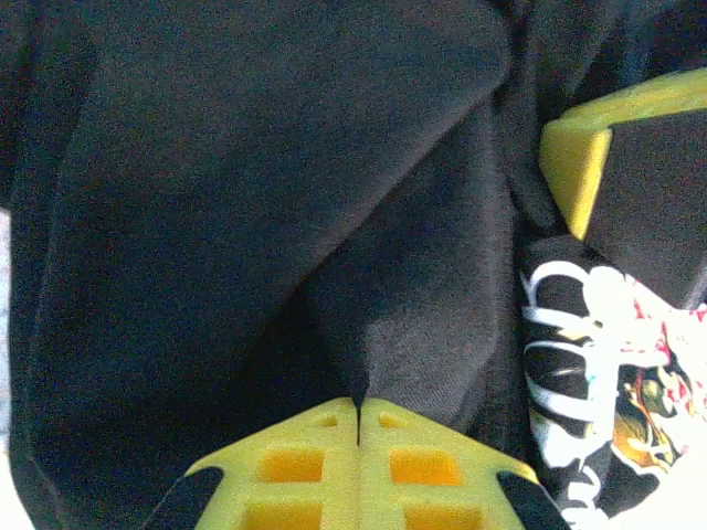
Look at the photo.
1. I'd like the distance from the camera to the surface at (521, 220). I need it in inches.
5.0 in
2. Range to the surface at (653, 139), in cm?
10.1 cm
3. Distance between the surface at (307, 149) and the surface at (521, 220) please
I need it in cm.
6.6 cm
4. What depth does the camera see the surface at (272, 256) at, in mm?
107 mm
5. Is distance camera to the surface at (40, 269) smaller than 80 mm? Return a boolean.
false
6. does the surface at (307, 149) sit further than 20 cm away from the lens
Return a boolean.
false
